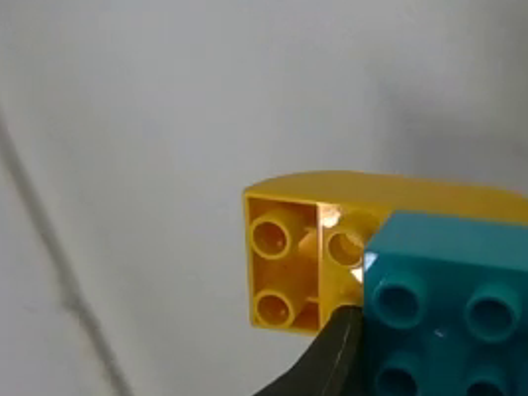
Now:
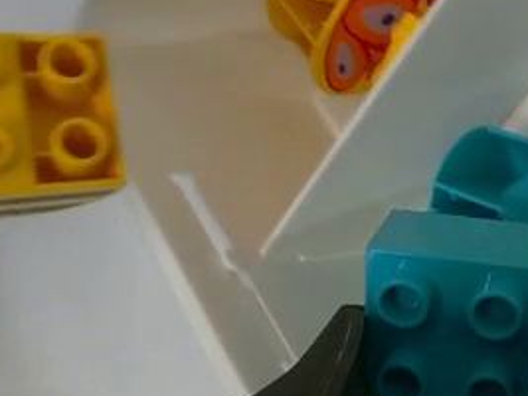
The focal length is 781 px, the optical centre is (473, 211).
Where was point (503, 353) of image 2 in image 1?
moved
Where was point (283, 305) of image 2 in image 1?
out of view
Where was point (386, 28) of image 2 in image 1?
out of view
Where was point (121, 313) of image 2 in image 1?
out of view
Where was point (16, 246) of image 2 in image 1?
out of view
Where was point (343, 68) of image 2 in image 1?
out of view
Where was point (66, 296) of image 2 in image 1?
out of view
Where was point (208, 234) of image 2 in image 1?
out of view
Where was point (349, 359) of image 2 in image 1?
on the gripper
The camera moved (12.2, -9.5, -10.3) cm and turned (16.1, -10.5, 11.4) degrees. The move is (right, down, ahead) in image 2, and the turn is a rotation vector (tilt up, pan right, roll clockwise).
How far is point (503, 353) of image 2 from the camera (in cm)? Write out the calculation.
Same point in image 1: it moved, so can't triangulate
Depth by eye ≈ 13.3 cm
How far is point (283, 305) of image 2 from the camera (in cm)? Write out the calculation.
Same point in image 1: out of view, so can't triangulate
Depth by eye ≈ 21.7 cm
